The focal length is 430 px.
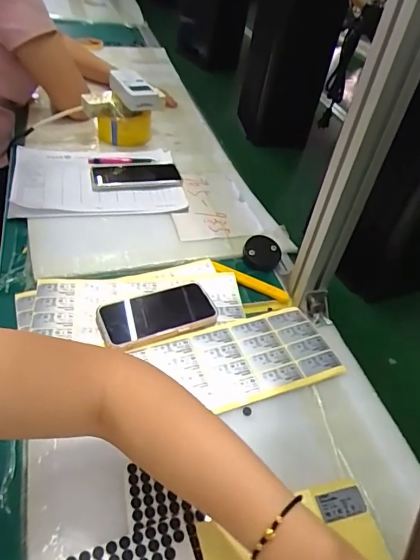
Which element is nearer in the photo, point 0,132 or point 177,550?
point 177,550

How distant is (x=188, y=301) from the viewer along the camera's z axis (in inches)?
23.77

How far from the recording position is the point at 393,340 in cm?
60.5

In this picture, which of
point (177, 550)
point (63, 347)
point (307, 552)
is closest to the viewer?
point (307, 552)

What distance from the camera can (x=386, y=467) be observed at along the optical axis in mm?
470

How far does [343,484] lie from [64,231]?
20.50 inches

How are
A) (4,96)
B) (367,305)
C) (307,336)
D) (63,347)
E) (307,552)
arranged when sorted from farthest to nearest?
(4,96) > (367,305) > (307,336) > (63,347) > (307,552)

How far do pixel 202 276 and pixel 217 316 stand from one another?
73 mm

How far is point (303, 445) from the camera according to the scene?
18.16 inches

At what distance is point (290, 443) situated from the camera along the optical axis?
0.462 meters

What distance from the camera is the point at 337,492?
0.420 m

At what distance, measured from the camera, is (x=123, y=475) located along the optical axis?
0.426 m

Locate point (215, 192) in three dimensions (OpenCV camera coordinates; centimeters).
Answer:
(1.1, -16.4, 81.5)

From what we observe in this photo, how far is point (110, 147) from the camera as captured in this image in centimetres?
92.1

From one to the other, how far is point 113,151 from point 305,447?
0.695 metres

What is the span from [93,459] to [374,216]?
0.506 meters

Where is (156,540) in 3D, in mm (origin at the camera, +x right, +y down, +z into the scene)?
(-48, 231, 385)

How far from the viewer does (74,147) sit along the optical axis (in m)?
0.893

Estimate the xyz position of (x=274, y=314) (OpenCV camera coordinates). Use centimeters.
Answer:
(9.1, 4.8, 60.9)

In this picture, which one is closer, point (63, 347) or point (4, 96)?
point (63, 347)

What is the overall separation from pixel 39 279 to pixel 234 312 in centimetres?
27.4

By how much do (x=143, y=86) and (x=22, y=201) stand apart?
1.123 ft
